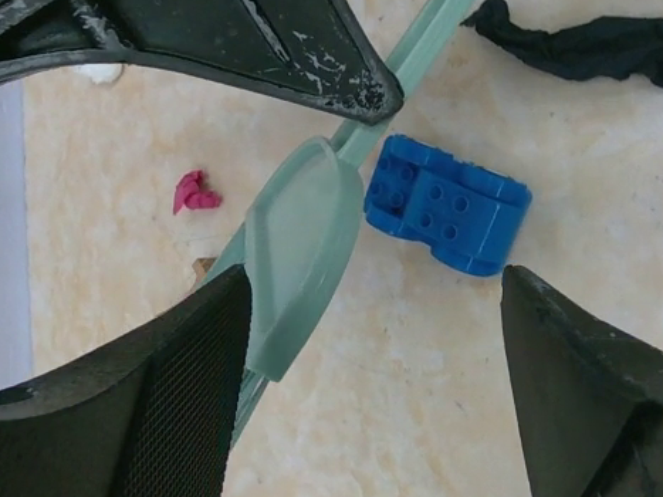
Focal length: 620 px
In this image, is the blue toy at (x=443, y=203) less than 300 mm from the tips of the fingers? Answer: Yes.
